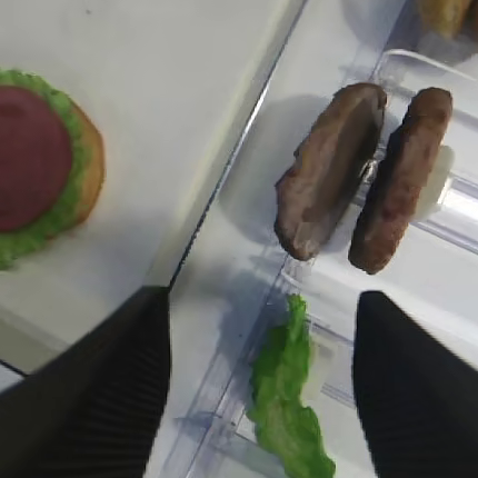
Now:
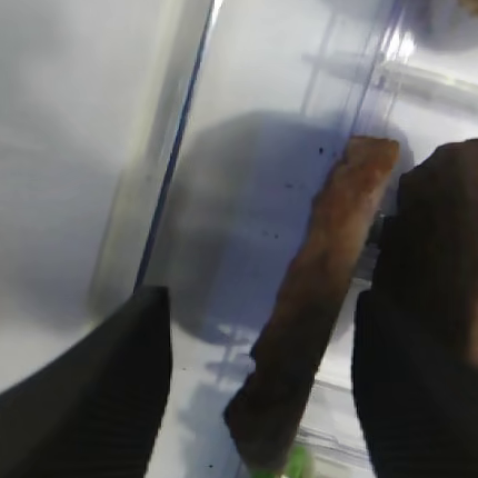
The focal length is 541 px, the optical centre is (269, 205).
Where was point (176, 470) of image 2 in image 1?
[214, 335]
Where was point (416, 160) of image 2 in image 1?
hidden
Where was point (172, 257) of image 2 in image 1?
[240, 179]
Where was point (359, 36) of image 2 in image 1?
[374, 58]
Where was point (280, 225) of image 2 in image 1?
hidden
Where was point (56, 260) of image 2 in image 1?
[168, 170]
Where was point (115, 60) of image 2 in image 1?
[230, 55]
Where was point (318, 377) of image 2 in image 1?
[322, 275]
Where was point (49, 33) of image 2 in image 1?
[197, 36]
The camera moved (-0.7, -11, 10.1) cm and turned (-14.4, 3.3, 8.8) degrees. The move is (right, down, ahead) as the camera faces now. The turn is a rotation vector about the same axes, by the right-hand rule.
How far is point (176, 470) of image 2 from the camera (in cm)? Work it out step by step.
Same point in image 1: (214, 335)
Lens distortion: small
Without the rotation = (214, 335) rotated by (14.4, -3.3, -8.8) degrees = (194, 207)
Disparity in y = 207 - 470 = -263 px
Pixels from centre = 207 - 205 = 2 px
Depth = (focal length * move down - pixels from centre * move ahead) / disparity = (541 * (-11) - 2 * 10.1) / (-263) = (-5951 - 20.2) / (-263) = -5971.2 / (-263) = 22.7 cm
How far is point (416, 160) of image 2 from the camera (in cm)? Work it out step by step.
Same point in image 1: hidden, so can't triangulate
Estimated depth ≈ 19.4 cm
